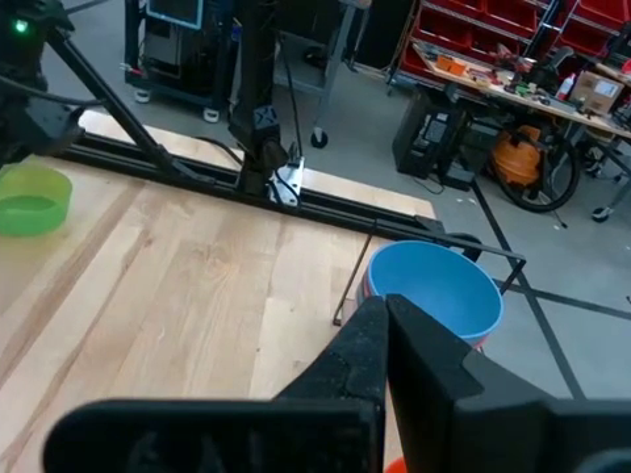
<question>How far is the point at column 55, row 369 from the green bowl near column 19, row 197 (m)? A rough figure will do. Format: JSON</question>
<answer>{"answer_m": 0.3}</answer>
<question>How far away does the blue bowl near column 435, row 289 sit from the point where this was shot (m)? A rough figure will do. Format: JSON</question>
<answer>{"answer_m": 0.5}</answer>
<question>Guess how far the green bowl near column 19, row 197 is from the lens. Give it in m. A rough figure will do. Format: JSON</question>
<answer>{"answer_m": 0.6}</answer>
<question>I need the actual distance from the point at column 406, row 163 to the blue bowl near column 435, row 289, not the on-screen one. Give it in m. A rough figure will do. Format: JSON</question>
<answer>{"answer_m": 2.7}</answer>
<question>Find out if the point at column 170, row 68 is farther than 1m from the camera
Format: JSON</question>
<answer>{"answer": true}</answer>
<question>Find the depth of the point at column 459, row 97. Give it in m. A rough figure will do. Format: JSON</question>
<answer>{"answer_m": 3.0}</answer>
